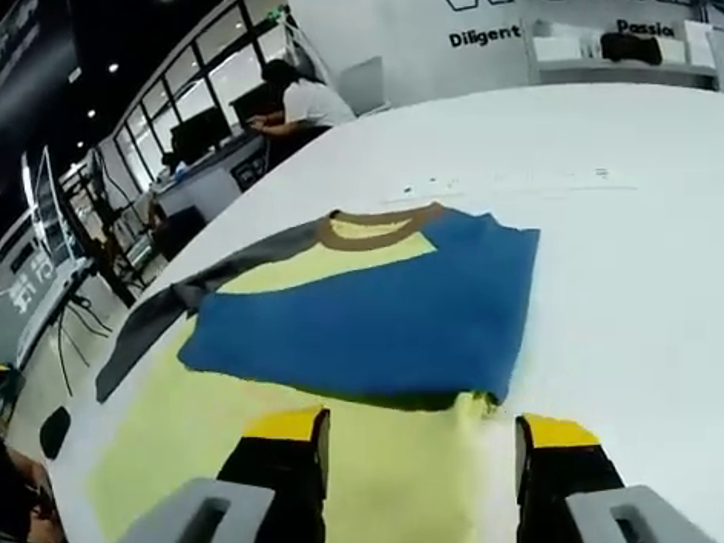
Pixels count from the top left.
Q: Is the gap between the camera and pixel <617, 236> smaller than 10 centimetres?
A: No
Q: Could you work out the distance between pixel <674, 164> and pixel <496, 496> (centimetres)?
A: The actual distance between pixel <674, 164> and pixel <496, 496> is close to 39.5 centimetres.
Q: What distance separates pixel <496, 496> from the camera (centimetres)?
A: Pixel <496, 496> lies at roughly 12.3 centimetres from the camera.
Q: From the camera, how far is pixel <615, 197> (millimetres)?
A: The distance between the lens and pixel <615, 197> is 252 millimetres.
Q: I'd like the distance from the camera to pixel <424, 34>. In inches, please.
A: The depth of pixel <424, 34> is 61.7 inches.
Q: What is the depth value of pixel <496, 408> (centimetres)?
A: Pixel <496, 408> lies at roughly 16.4 centimetres from the camera.
